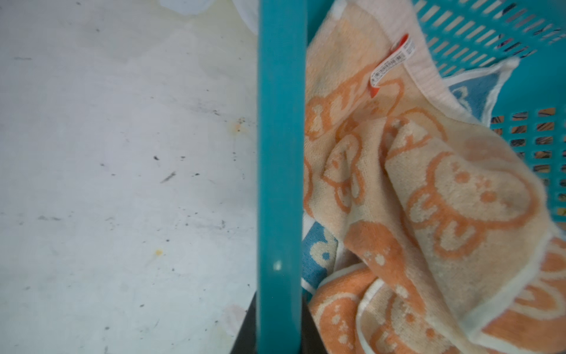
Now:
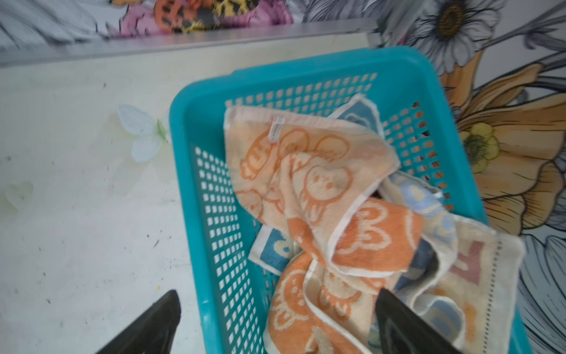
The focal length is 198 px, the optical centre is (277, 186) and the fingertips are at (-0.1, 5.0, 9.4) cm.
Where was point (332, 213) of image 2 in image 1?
[504, 249]
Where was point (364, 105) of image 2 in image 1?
[495, 81]
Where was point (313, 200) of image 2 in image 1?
[451, 213]
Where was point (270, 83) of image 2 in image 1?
out of view
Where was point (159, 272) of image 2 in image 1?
[164, 228]
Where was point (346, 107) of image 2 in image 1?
[479, 74]
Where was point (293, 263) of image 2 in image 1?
[341, 282]
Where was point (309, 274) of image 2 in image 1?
[363, 304]
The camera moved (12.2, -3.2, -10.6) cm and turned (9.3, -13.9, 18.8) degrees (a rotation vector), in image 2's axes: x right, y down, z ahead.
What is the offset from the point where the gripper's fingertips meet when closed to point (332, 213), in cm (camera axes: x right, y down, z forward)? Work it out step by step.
In image 1: (504, 249)
Lens distortion: small
Without the rotation = (504, 249) rotated by (-9.3, 13.9, -18.8) degrees = (702, 195)
Parallax in x = 702 - 332 = 370 px
Pixels from centre = 702 - 277 = 425 px
Depth = (focal length × move right - pixels from centre × move ahead) / parallax = (198 × 12.2 - 425 × (-10.6)) / 370 = (2415.6 - (-4505)) / 370 = 6920.6 / 370 = 18.7 cm
Right of the camera ≈ 5.2 cm
Down from the camera ≈ 2.3 cm
From the fingertips = (right, down, depth) - fingertips = (5.2, 2.3, 18.7) - (-0.1, 5.0, 9.4) = (5.3, -2.7, 9.3) cm
Would the fingertips close on that exact spot? no
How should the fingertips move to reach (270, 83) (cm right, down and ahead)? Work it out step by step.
In image 1: out of view, so can't triangulate
Depth by eye ≈ 19.1 cm
Right of the camera ≈ -0.7 cm
Down from the camera ≈ -9.3 cm
From the fingertips = (right, down, depth) - fingertips = (-0.7, -9.3, 19.1) - (-0.1, 5.0, 9.4) = (-0.6, -14.3, 9.7) cm
Would the fingertips close on that exact spot? no
